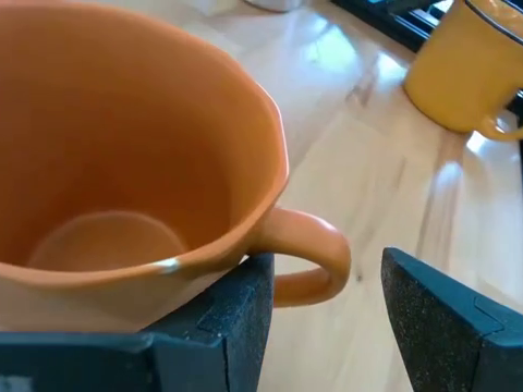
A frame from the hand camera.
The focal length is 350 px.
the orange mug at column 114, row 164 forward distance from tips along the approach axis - 1.7 inches
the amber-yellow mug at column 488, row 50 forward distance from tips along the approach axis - 8.7 inches
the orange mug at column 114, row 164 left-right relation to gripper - left
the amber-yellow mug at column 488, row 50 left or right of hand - right
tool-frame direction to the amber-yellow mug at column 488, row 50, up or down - up
